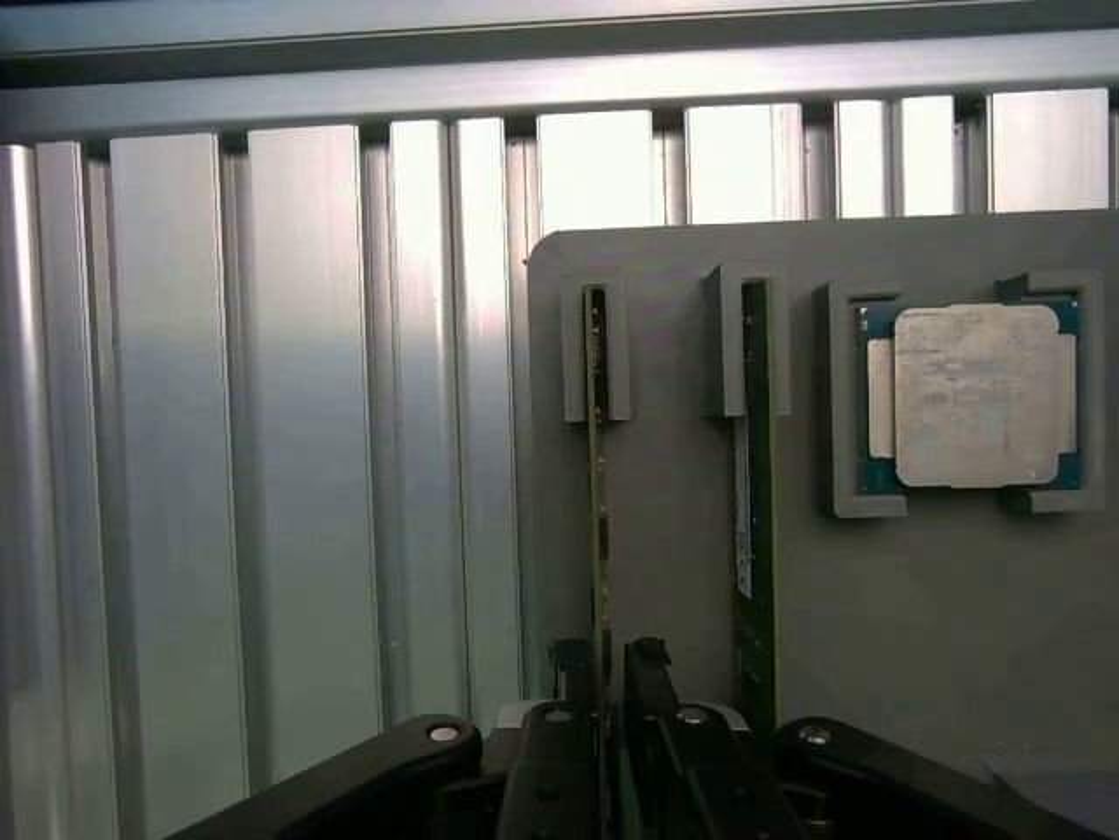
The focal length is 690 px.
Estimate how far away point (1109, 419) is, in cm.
17.4
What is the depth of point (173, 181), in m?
0.19
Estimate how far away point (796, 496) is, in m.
0.18
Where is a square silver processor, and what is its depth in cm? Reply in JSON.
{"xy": [976, 368], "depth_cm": 16.2}
